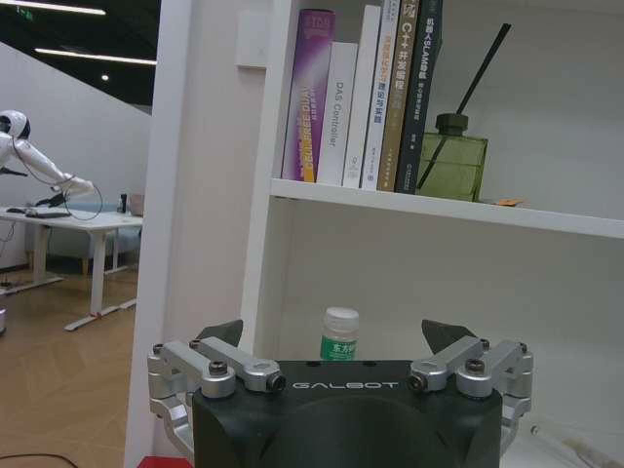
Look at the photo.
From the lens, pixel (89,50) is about 567 centimeters away.
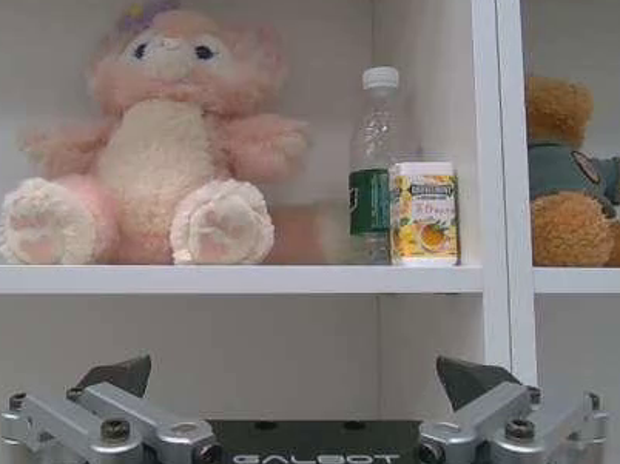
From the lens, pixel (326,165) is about 65 centimeters away.
